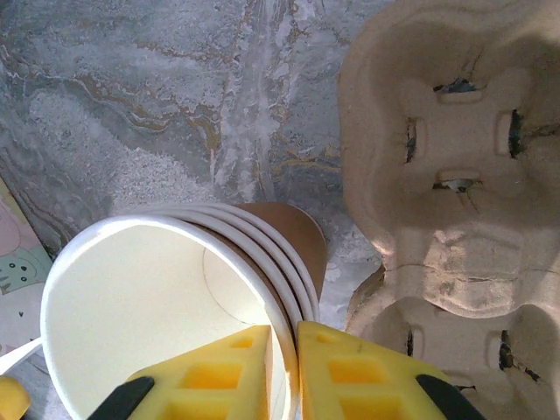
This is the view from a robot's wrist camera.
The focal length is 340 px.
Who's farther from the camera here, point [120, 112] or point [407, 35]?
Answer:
point [120, 112]
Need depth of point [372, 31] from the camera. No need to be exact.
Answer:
0.13 m
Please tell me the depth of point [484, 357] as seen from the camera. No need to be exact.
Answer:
0.17 m
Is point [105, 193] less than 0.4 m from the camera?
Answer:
yep
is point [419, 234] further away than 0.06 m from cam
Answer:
yep
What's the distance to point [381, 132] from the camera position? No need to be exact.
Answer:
0.14 m
